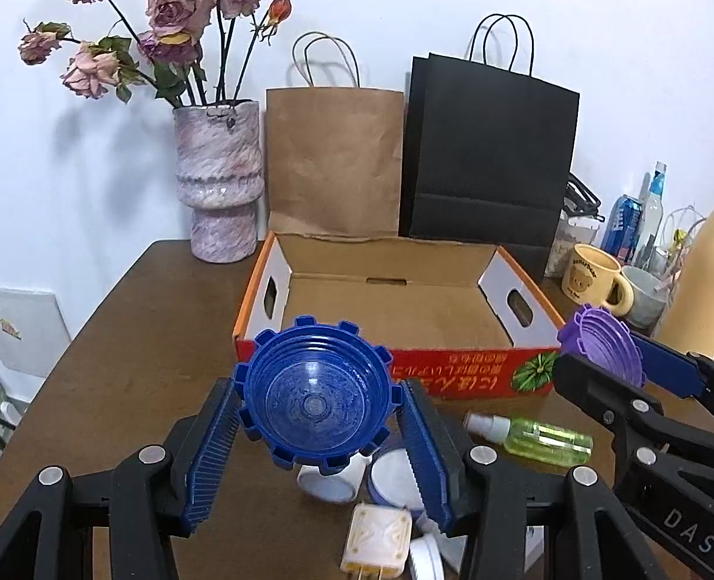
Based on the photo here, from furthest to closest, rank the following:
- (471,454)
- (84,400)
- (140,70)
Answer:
(140,70)
(84,400)
(471,454)

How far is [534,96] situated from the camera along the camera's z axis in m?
0.42

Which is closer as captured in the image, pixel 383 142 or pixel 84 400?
pixel 84 400

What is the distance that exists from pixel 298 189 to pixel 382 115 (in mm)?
168

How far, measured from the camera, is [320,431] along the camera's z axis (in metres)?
0.11

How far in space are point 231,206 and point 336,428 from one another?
443 mm

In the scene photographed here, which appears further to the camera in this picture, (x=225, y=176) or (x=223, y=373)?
(x=225, y=176)

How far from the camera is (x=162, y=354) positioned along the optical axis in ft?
1.14

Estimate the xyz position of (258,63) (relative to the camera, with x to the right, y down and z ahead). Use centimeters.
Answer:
(-14.3, -35.2, 46.7)

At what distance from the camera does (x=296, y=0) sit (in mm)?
416

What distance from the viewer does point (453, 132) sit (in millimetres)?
450

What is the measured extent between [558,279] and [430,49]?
1.461 feet

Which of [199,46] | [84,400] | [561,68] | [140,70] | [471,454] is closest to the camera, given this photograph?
[471,454]

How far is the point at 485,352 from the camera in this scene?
301 millimetres

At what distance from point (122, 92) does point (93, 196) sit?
0.31m

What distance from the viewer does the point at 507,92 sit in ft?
1.38

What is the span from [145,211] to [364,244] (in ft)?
1.35

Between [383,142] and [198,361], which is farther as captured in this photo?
[383,142]

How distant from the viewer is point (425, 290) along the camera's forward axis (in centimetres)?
50.8

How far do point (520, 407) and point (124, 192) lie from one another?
699mm

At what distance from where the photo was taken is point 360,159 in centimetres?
50.2

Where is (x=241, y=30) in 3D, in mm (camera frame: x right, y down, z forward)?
(-165, -402, 433)

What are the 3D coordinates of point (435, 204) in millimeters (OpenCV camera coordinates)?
(113, -122, 500)
